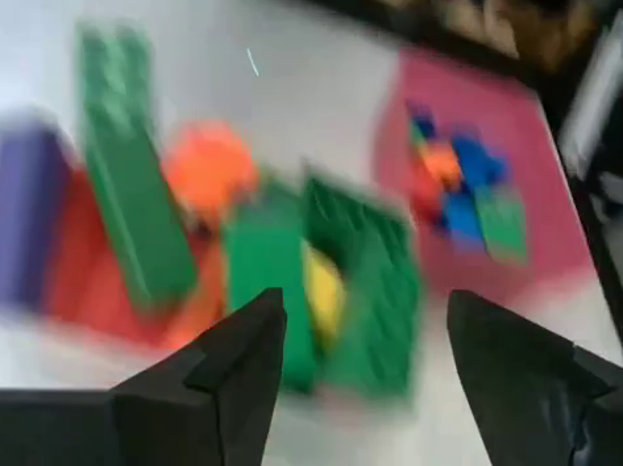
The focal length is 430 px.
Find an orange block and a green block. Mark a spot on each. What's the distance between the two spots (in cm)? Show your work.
Orange block: at (211, 170), depth ≈ 18.6 cm
Green block: at (135, 198), depth ≈ 16.9 cm
Difference in the image plane ≈ 2.9 cm
Depth difference = 18.6 − 16.9 = 1.7 cm
Straight-line distance = √(difference in the image plane² + depth difference²) = √(2.9² + 1.7²) = 3.4 cm
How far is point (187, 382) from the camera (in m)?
0.061
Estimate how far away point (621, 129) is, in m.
0.528
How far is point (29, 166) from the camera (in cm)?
16.4
